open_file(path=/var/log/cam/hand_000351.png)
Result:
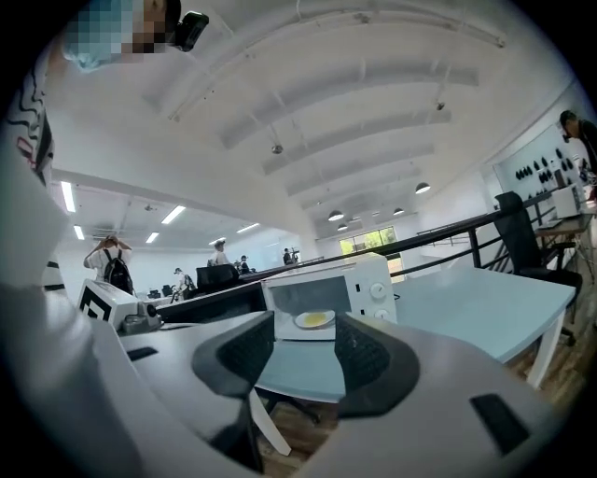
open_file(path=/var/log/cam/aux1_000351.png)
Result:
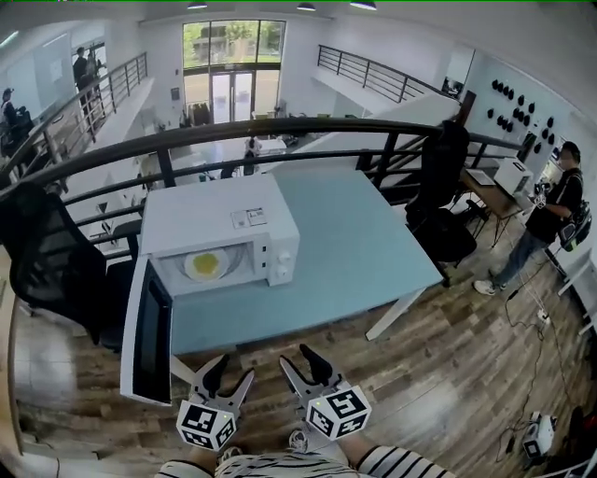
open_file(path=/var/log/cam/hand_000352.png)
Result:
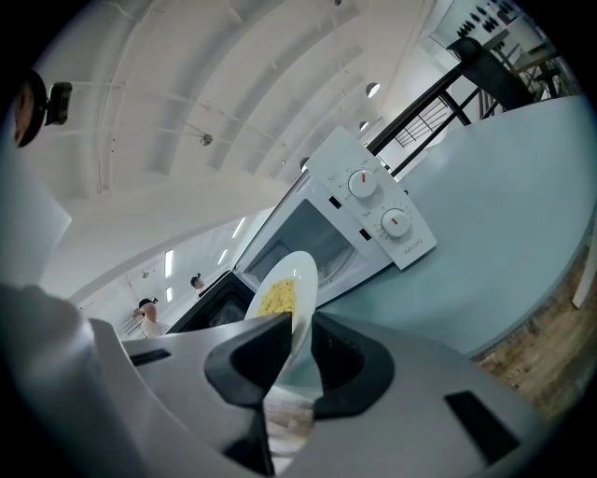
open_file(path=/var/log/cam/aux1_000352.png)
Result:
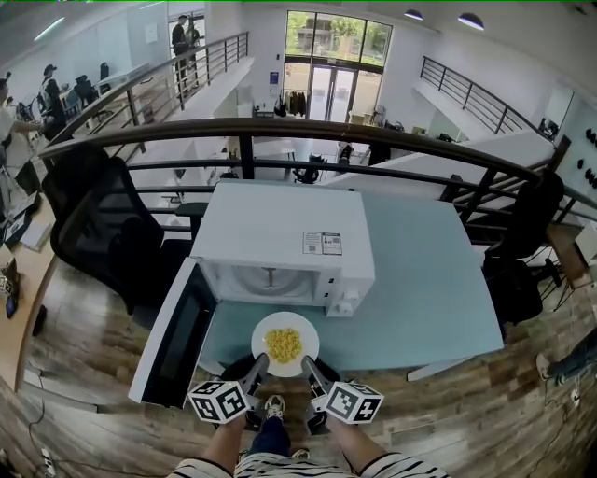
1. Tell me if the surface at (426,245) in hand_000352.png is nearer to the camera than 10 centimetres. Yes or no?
No
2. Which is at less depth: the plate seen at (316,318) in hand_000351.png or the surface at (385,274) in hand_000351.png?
The surface at (385,274) in hand_000351.png, by the look of it.
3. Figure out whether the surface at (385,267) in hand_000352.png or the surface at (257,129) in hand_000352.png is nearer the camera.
The surface at (385,267) in hand_000352.png is nearer.
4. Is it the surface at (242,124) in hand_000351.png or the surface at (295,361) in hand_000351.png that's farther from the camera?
I think the surface at (242,124) in hand_000351.png.
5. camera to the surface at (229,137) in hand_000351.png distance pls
That's 228.2 centimetres.
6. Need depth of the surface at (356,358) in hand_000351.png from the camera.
Its depth is about 6.5 centimetres.
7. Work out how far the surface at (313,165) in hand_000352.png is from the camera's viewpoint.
Its depth is about 19.8 centimetres.
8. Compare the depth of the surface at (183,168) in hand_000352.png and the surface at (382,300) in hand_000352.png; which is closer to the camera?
Going with the surface at (382,300) in hand_000352.png.
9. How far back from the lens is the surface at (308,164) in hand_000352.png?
About 19.9 centimetres from the camera.
